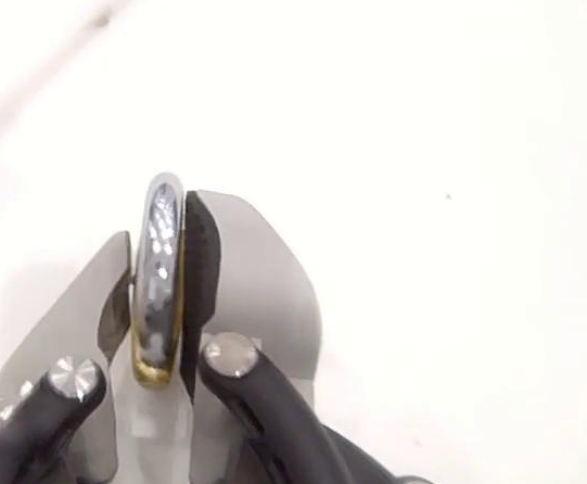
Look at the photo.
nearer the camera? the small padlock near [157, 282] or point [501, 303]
small padlock near [157, 282]

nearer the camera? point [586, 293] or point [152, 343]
point [152, 343]

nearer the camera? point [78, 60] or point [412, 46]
point [78, 60]

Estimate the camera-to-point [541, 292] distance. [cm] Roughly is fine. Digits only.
18

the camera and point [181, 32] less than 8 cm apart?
Nope.

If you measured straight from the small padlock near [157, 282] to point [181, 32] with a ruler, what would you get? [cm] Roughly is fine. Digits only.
11

